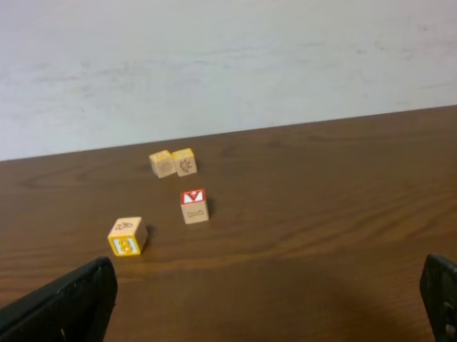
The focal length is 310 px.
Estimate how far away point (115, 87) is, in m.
0.55
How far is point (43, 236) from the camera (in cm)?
38.8
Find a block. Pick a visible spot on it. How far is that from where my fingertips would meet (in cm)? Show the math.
Where the fingertips would meet: pixel (261, 282), depth ≈ 9.5 cm
Block: pixel (128, 236), depth ≈ 33.2 cm
Ahead = object depth - fingertip depth = 33.2 - 9.5 = 23.7 cm
Right of the fingertips ≈ -14.4 cm
Down from the fingertips ≈ 3.7 cm
Straight-line distance = √(ahead² + right² + down²) = √(23.7² + (-14.4)² + 3.7²) = 28.0 cm
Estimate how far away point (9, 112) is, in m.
0.55
